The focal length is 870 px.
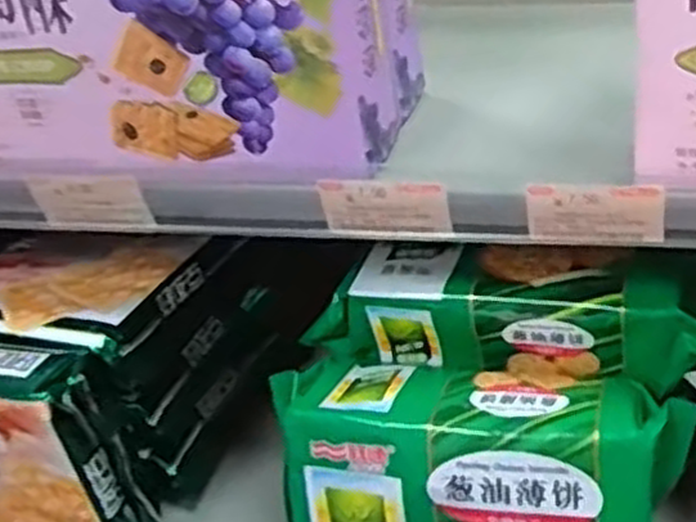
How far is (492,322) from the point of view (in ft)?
1.37

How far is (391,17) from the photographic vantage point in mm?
398

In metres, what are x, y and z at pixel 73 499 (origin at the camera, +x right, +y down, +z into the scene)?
(-0.123, 0.109, 0.458)

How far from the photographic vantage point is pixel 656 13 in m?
0.30

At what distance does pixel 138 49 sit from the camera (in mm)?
372

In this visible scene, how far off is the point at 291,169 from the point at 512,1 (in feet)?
0.84

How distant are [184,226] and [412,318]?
0.12m

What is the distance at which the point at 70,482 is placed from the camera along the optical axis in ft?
1.48

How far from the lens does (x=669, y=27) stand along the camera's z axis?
29.7 centimetres

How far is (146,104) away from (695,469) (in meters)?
0.31

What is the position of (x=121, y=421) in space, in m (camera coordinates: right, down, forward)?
(-0.107, 0.076, 0.473)

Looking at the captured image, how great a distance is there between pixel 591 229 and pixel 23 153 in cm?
25.3

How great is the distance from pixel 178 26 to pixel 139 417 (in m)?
0.21

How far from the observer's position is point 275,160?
384 millimetres

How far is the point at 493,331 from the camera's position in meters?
0.42

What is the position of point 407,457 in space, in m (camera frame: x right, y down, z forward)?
(0.029, 0.084, 0.394)

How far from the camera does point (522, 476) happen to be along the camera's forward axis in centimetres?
37.6
